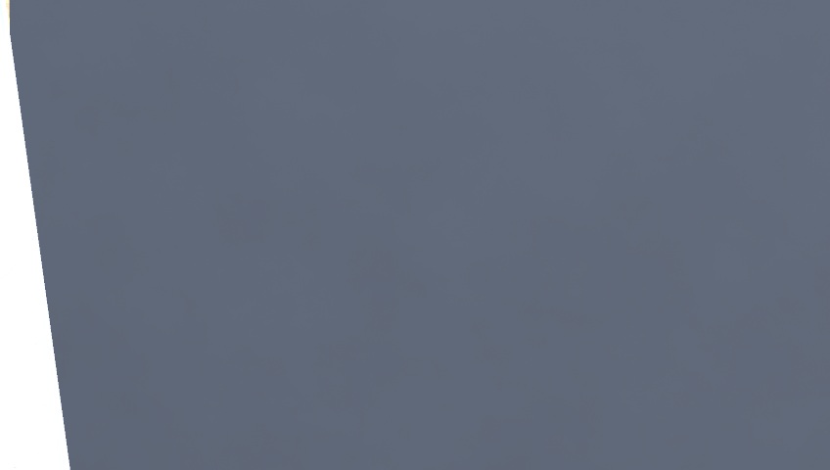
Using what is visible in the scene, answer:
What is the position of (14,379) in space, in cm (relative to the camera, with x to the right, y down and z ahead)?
(-12.3, 4.4, 80.8)

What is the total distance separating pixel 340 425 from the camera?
1.371 m

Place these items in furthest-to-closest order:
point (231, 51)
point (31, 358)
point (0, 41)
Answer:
point (231, 51)
point (31, 358)
point (0, 41)

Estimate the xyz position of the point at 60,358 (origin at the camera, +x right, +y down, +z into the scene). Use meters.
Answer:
(-0.187, 0.065, 1.390)

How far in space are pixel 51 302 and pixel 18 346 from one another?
1.880 feet

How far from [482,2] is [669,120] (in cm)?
10.4

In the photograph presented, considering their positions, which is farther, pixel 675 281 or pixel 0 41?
pixel 675 281

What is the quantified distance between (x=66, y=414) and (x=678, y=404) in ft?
1.088

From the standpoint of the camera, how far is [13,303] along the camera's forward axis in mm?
794

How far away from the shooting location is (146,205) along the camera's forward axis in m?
1.326

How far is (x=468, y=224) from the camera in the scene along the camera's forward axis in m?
1.289

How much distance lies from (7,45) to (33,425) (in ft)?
0.419

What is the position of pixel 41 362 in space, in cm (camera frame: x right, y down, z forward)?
(-11.6, 4.0, 81.9)

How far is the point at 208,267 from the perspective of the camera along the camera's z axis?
1338mm

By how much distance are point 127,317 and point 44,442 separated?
21.09 inches

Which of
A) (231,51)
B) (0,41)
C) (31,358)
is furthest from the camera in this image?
(231,51)

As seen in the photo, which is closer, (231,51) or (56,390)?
(56,390)

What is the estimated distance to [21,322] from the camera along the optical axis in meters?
0.801

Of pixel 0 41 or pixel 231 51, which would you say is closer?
pixel 0 41

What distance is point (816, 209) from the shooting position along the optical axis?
1.240m

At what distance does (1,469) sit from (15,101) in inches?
4.76

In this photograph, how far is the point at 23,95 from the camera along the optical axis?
4.293ft

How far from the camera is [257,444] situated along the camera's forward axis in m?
1.390
